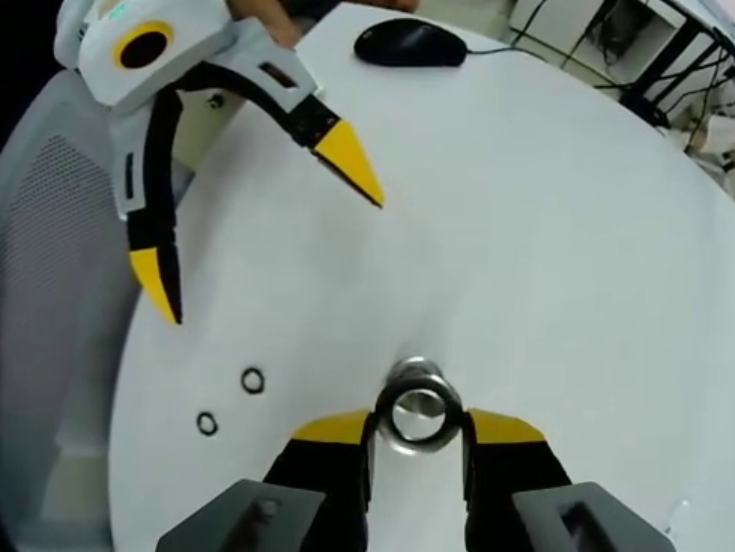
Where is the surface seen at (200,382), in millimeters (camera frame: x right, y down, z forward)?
(-123, 77, 201)

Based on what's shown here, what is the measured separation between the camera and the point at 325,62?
0.260 m

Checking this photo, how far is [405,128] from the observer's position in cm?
24.0

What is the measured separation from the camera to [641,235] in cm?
21.8

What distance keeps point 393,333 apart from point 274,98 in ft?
0.518

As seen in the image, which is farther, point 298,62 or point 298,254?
point 298,254

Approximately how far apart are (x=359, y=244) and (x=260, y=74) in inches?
5.07

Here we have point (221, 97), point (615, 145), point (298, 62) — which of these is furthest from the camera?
point (221, 97)

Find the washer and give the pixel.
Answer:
(417, 409)

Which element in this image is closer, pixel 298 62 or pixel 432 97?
pixel 298 62

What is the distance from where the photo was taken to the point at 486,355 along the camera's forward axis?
202 mm

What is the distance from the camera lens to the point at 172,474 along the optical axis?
0.184 metres

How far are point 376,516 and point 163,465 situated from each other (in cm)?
17.4

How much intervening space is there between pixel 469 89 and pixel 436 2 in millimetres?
1911

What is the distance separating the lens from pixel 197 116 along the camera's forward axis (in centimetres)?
116.3

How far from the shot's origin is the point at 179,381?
201mm

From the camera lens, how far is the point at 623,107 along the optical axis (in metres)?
0.253

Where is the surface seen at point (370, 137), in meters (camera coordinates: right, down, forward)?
(0.000, -0.110, 0.238)
